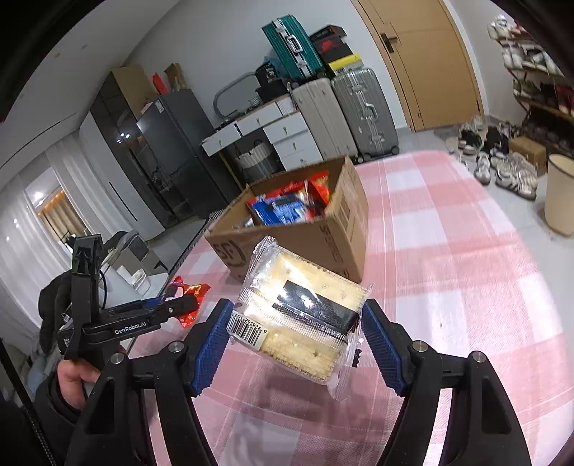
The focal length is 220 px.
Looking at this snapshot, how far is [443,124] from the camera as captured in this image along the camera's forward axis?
1.807 meters

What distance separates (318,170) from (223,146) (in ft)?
6.414

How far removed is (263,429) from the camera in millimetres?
169

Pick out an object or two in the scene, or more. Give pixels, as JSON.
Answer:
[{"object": "clear-wrapped cracker pack", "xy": [300, 315]}]

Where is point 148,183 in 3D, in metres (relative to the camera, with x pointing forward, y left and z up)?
(2.565, 2.151, 0.933)

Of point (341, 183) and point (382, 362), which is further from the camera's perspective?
point (341, 183)

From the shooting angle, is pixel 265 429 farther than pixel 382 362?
Yes

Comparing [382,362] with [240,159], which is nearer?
[382,362]

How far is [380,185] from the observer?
16.61 inches

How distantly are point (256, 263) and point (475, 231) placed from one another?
0.960 feet

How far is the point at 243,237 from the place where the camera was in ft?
0.913

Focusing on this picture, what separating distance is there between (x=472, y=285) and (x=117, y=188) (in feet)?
13.519

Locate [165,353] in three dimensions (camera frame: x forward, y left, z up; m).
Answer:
(0.064, 0.049, -0.039)

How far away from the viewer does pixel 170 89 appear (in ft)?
6.149

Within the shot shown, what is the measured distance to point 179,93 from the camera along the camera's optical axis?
178.7 cm

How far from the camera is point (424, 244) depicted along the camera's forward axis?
0.264m

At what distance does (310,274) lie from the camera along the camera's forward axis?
115 mm

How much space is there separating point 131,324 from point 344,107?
1.902 metres
